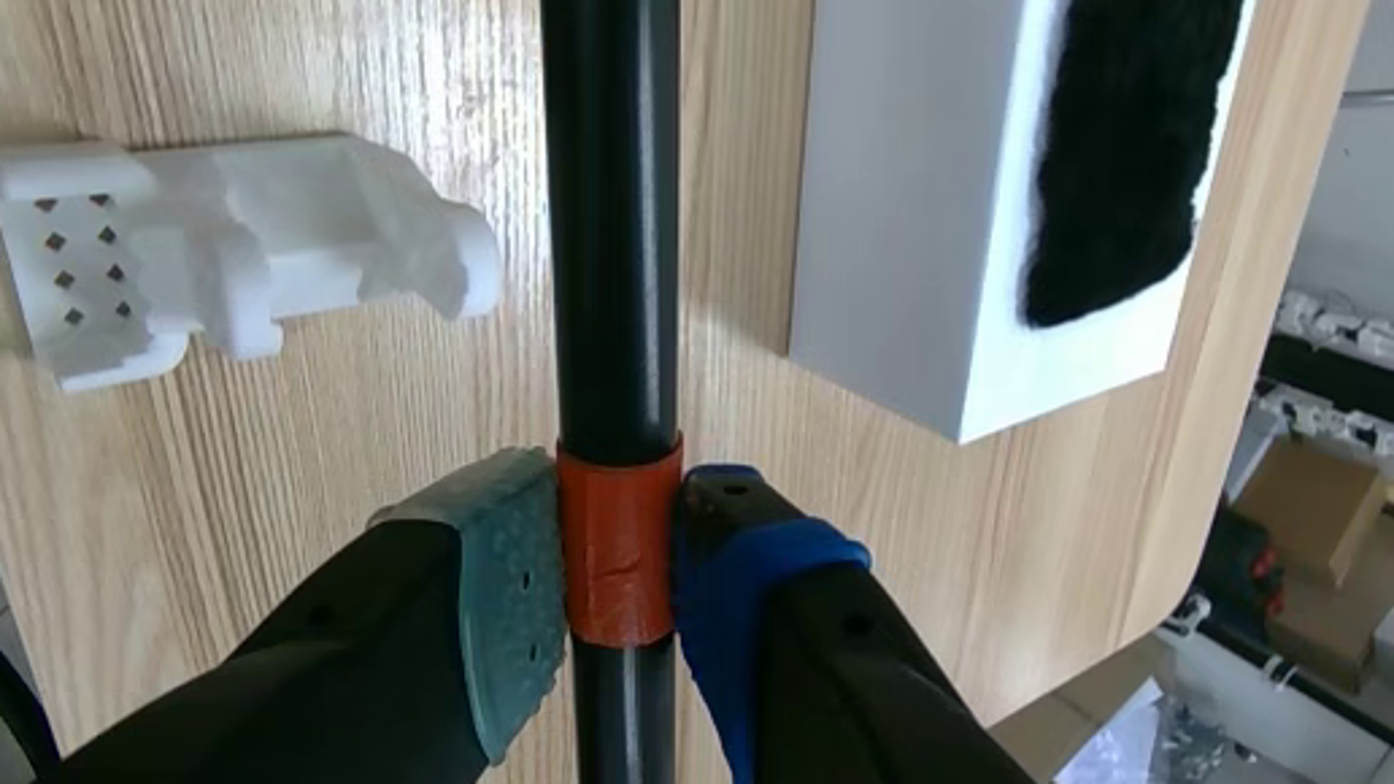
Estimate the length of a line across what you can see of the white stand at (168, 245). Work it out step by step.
Actual size ≈ 9.0 cm
Edge pixels: (9, 276), (442, 194)
Apparent size = √((442 - 9)² + (276 - 194)²) = 441 px
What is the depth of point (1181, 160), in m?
0.300
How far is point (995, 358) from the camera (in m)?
0.307
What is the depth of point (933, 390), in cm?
31.5
